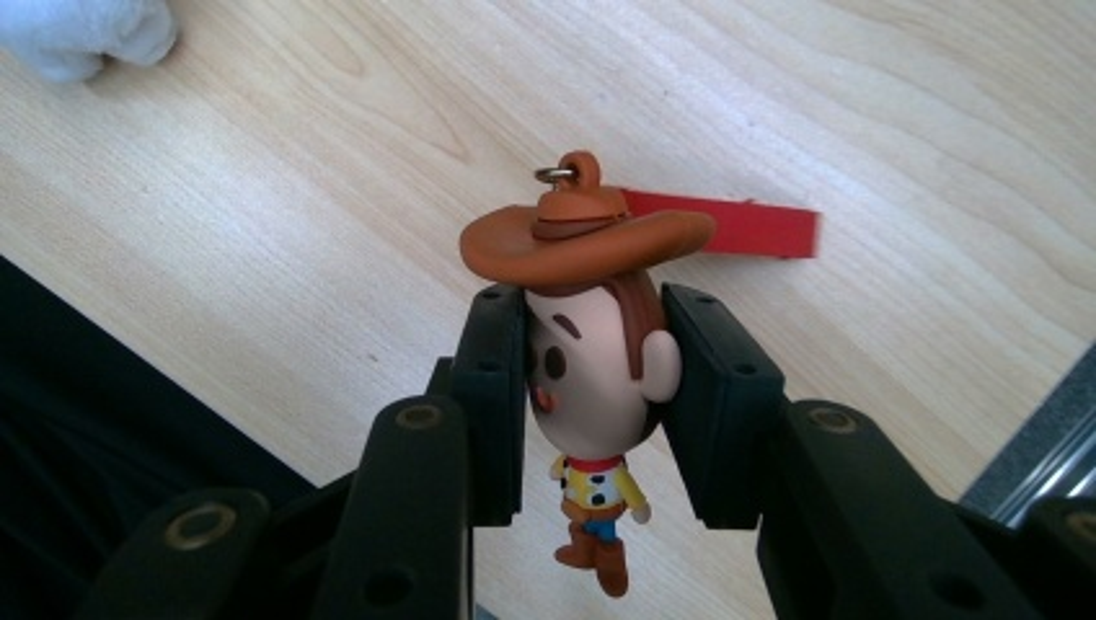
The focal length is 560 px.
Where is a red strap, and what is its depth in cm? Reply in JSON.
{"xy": [758, 228], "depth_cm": 19.4}
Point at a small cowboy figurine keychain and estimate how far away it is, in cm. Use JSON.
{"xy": [569, 249], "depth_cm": 8.7}
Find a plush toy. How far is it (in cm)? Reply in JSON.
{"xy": [58, 32], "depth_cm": 16.5}
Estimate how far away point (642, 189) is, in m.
0.204
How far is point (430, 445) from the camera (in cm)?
6.7
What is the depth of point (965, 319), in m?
0.208
